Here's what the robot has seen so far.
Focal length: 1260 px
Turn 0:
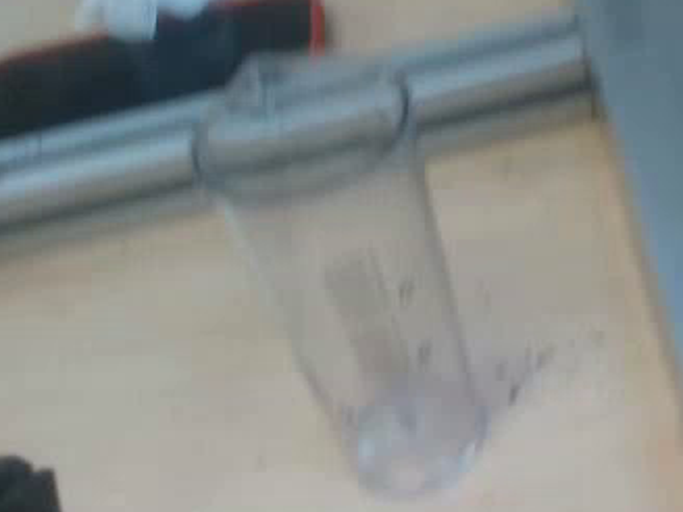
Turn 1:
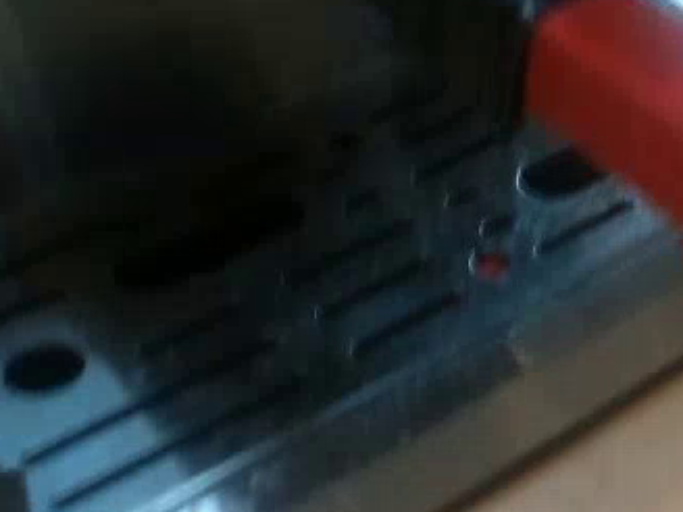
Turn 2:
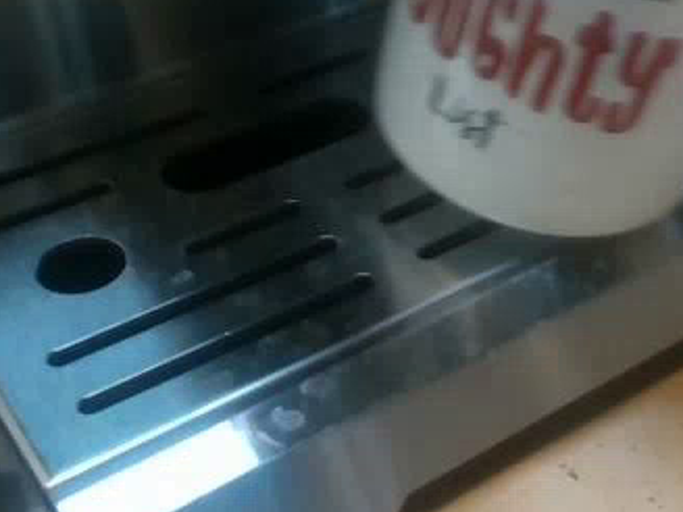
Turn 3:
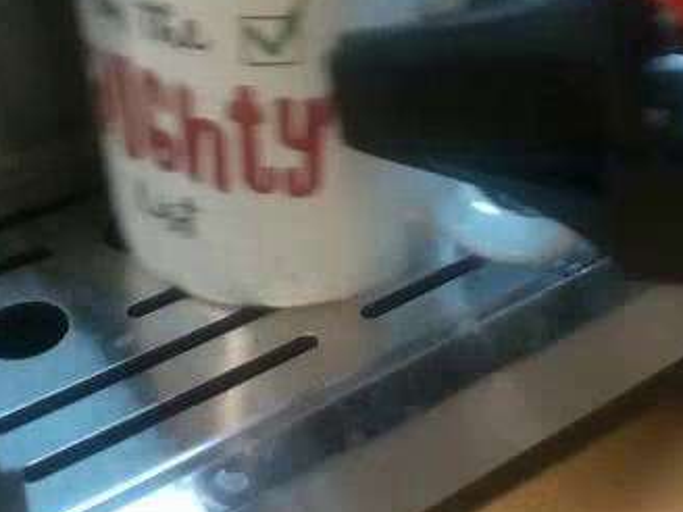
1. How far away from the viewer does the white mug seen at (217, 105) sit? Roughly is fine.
25 cm
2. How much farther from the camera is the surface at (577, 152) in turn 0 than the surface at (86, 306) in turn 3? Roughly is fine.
14 cm
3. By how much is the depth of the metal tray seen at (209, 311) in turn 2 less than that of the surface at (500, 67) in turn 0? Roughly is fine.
16 cm
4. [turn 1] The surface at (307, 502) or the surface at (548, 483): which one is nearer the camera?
the surface at (307, 502)
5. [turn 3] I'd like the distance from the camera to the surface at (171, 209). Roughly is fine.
27 cm
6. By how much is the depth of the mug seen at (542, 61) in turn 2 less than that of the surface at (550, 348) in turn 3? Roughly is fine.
5 cm
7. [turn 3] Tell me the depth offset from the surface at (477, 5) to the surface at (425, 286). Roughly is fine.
4 cm
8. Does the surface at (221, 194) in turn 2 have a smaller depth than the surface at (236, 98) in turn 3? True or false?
false
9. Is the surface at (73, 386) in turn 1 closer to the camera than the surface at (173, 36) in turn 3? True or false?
false
